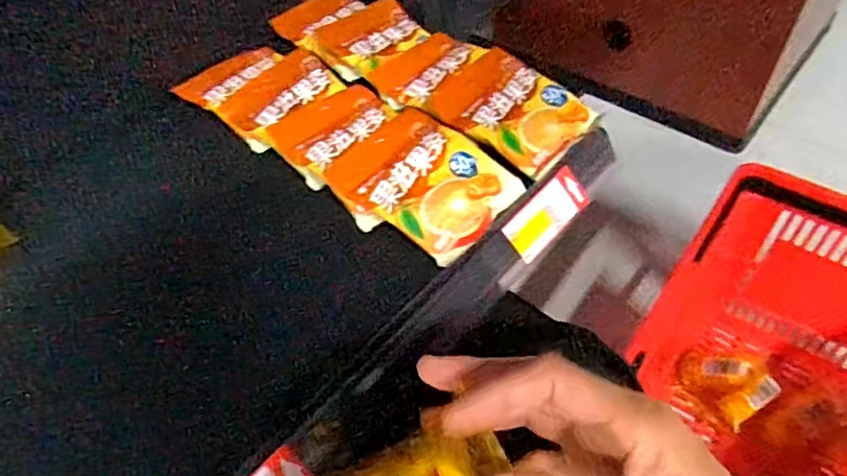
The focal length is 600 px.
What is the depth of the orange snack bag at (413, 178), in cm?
48.6
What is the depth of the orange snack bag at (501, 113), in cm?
53.3
